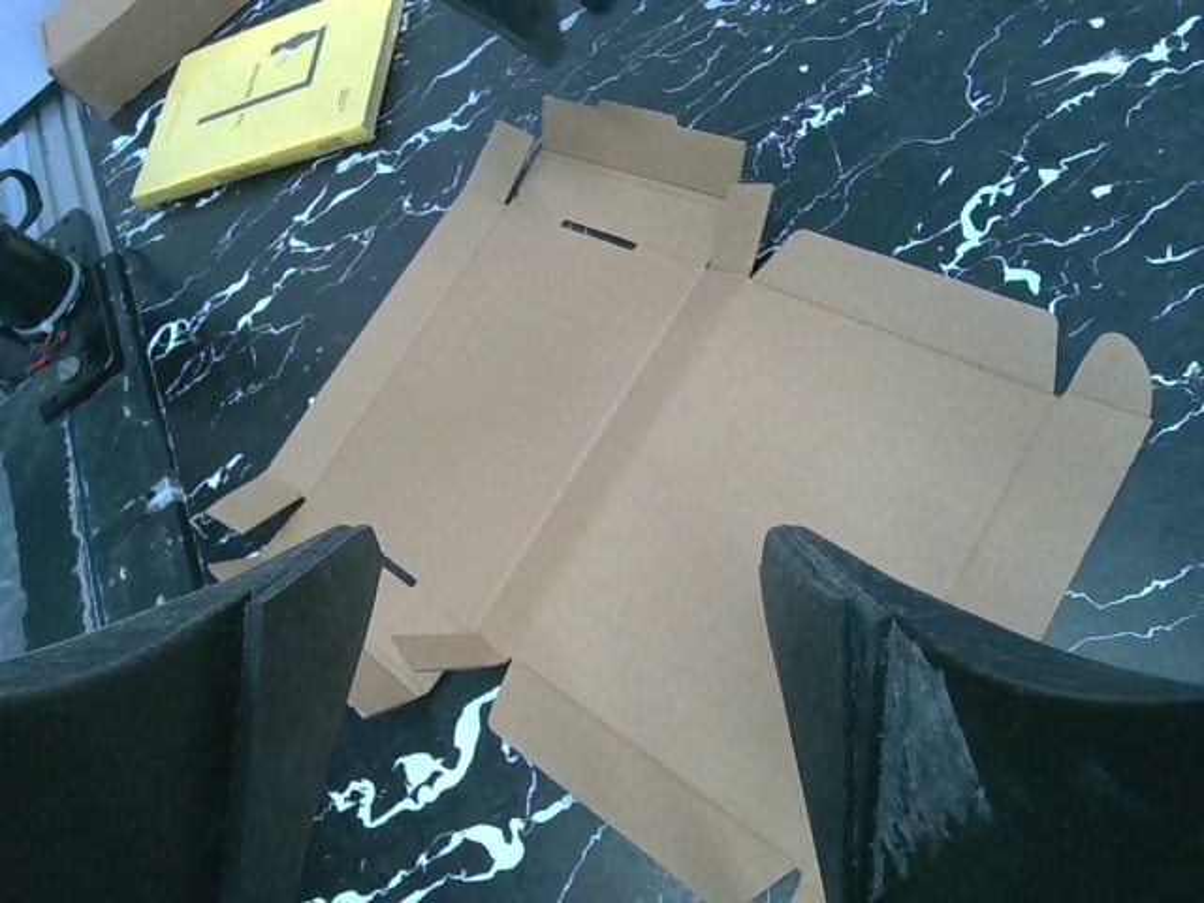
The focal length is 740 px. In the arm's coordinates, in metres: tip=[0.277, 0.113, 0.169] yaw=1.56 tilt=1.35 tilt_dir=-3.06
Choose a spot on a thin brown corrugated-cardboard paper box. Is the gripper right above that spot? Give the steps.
Thin brown corrugated-cardboard paper box: at (570, 424)
Where the gripper would land: (724, 669)
Error right in the image ≈ -0.062 m
Error up in the image ≈ 0.114 m
Image right, in the arm's axes = (cos(yaw), sin(yaw)) = (cos(1.56), sin(1.56)) = (0.011, 1.000)
Image up, in the arm's axes = (-sin(yaw), cos(yaw)) = (-1.000, 0.011)
Move = error right × image right + error up × image up = -0.062 × (0.011, 1.000) + 0.114 × (-1.000, 0.011) = (-0.115, -0.061) m
Goal = tip + move = (0.277, 0.113) + (-0.115, -0.061) = (0.162, 0.052) m
Length of the move = √((-0.115)² + (-0.061)²) = 0.130 m
Lined up (within 0.02 m)? 0.130 ≥ 0.02, so no
